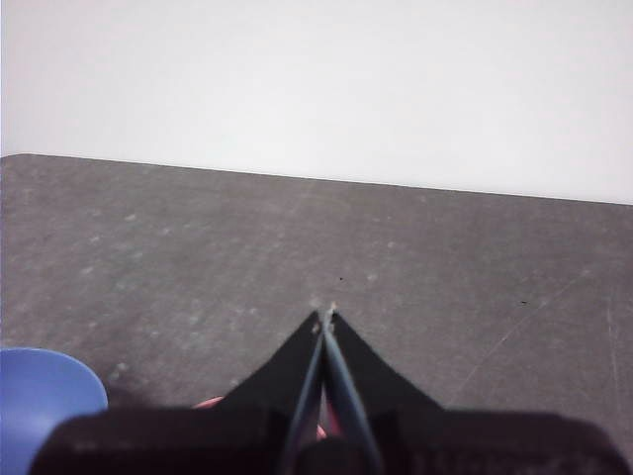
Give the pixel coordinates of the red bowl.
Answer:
[210,402]

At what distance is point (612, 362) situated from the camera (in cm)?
46.1

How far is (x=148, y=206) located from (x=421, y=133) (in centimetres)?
47.4

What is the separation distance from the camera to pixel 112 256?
0.628m

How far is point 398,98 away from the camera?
2.409 feet

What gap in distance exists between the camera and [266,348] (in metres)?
0.484

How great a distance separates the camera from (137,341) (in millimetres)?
494

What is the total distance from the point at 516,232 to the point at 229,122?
0.524 meters

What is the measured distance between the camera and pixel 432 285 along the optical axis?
57.0 centimetres

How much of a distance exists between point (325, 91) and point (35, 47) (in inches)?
21.60

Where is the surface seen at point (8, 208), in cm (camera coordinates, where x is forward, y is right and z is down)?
(74.5, -52.6, -4.6)

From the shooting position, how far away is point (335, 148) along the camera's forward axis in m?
0.802

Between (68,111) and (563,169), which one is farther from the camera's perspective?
(68,111)

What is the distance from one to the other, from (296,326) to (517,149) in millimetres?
484

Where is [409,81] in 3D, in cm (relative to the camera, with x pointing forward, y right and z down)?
(71.7, 13.7, -24.8)

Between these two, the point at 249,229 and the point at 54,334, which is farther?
the point at 249,229

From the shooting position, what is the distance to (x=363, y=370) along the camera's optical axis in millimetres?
92

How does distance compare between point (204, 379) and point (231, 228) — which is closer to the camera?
point (204, 379)
